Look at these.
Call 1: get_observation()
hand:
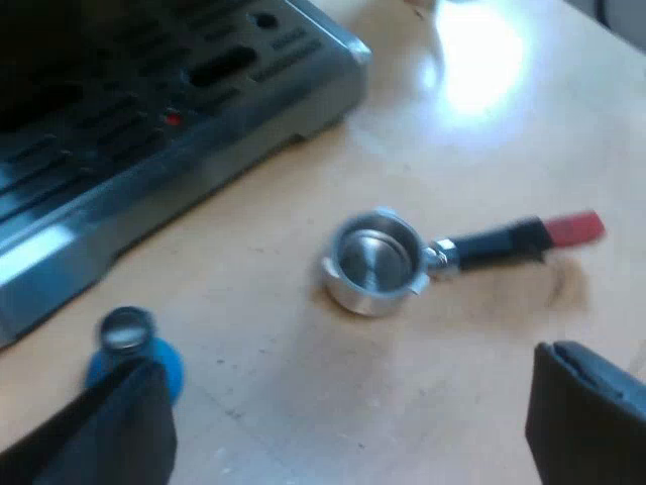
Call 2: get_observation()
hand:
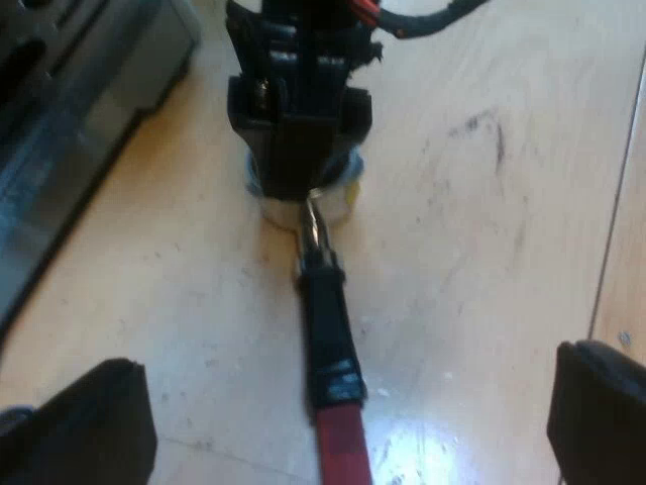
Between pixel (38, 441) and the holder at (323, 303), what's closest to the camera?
Pixel (38, 441)
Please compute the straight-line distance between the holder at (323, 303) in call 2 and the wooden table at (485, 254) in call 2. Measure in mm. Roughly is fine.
98 mm
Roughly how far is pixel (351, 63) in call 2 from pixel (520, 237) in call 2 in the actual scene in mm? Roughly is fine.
169 mm
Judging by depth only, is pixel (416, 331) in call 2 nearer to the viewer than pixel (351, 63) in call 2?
No
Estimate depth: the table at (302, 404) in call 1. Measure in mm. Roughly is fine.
347 mm
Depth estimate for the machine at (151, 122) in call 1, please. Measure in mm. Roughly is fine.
358 mm
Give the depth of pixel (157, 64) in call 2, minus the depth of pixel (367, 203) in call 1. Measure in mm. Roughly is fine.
-72 mm
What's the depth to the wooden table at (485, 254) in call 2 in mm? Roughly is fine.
339 mm
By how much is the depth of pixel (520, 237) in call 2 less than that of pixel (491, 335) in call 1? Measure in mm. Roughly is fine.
55 mm
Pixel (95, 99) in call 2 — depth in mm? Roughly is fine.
324 mm
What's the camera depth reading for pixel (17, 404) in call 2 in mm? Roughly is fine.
305 mm
